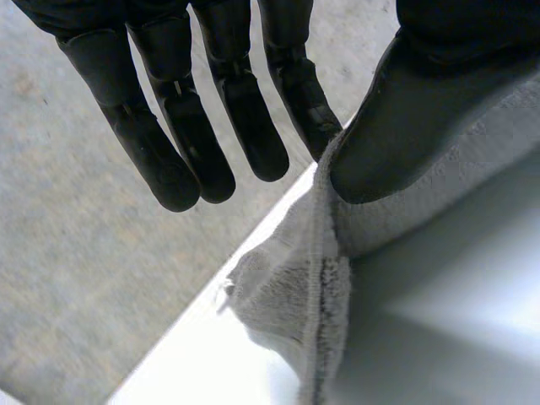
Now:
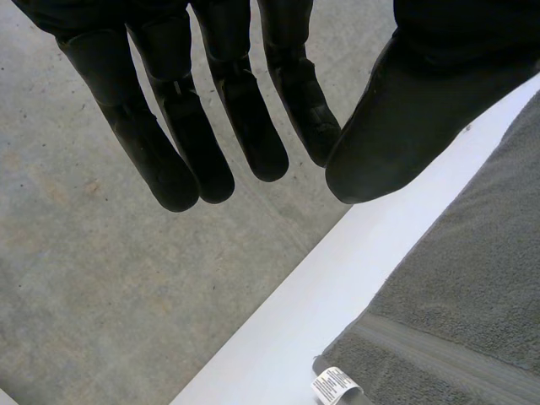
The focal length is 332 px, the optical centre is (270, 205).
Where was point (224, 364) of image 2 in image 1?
[214, 293]
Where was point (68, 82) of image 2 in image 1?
out of view
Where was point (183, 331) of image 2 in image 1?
[162, 261]
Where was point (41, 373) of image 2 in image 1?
out of view
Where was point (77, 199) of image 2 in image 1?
[3, 100]
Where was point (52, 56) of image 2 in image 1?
out of view
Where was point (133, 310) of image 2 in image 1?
[96, 238]
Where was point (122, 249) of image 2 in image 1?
[73, 163]
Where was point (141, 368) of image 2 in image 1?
[113, 308]
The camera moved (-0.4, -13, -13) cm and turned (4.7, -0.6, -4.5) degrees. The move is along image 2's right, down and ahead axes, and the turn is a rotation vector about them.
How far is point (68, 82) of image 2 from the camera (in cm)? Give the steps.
In image 1: out of view, so can't triangulate
Depth ≈ 63.8 cm
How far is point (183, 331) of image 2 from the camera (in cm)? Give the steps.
In image 1: (162, 261)
Lens distortion: small
Without the rotation = (162, 261) rotated by (-4.7, 0.6, 4.5) degrees = (159, 280)
Shift in y = 280 − 331 = -51 px
Pixels from centre = 280 − 205 = 75 px
Depth = (focal length × move down − pixels from centre × move ahead) / shift = (332 × (-13) − 75 × (-13)) / (-51) = (-4316 − (-975)) / (-51) = -3341 / (-51) = 65.5 cm
